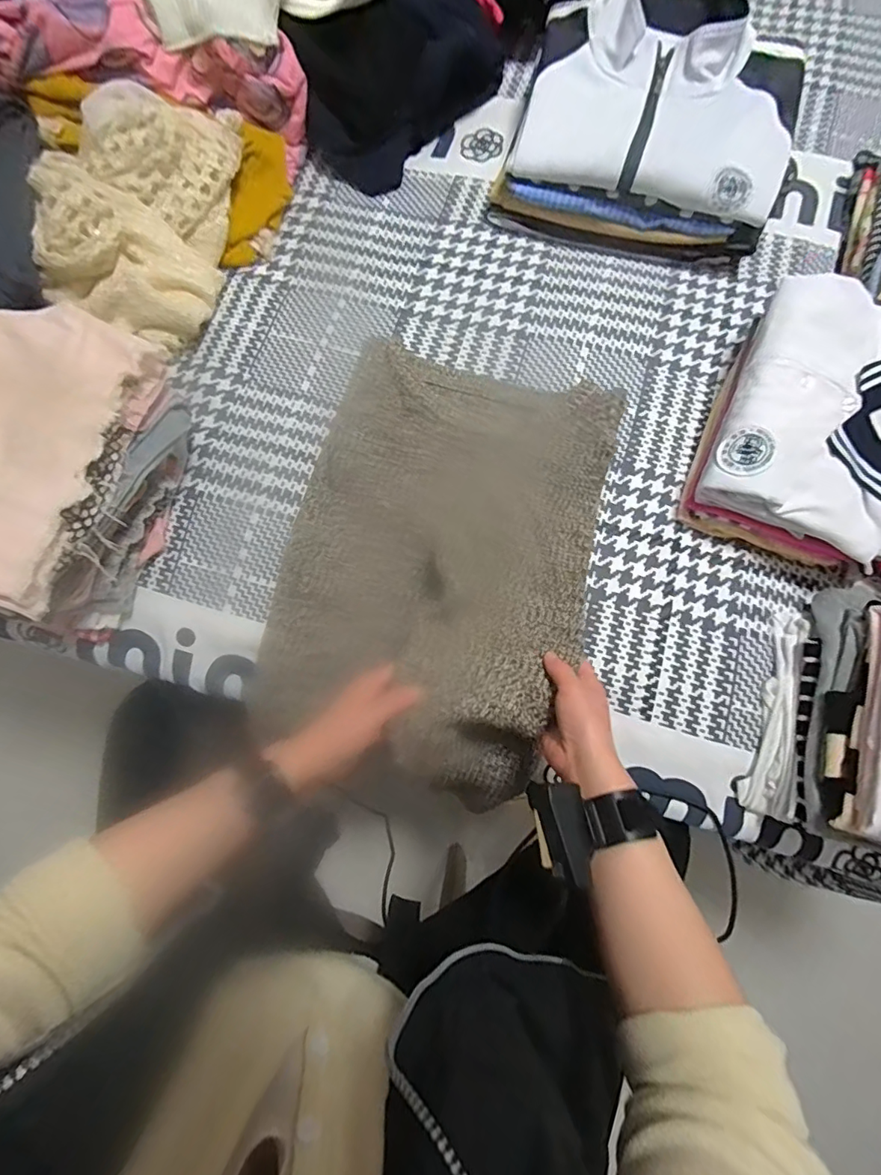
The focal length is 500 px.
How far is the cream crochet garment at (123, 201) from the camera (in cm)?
56.9
